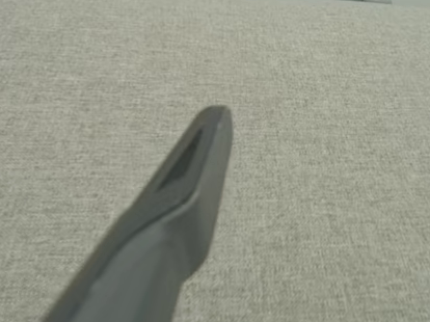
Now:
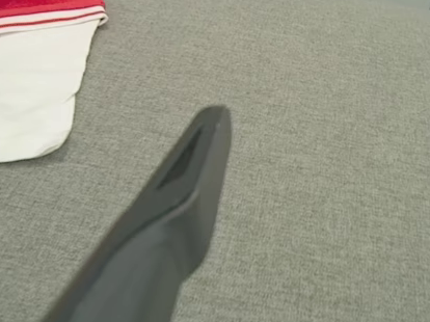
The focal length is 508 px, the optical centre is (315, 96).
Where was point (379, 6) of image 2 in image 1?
[219, 6]
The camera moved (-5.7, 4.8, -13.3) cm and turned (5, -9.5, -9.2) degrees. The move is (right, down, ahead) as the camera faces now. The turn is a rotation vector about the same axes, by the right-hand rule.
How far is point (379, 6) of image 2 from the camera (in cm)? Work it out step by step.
Match in image 1: (219, 6)
Lens distortion: small
Without the rotation = (219, 6) rotated by (-5, 9.5, 9.2) degrees = (316, 45)
Parallax in x = 316 - 379 = -63 px
Pixels from centre = 316 - 315 = 1 px
Depth = (focal length * move right - pixels from centre * move ahead) / parallax = (508 * (-5.7) - 1 * (-13.3)) / (-63) = (-2895.6 - (-13.3)) / (-63) = -2882.3 / (-63) = 45.8 cm
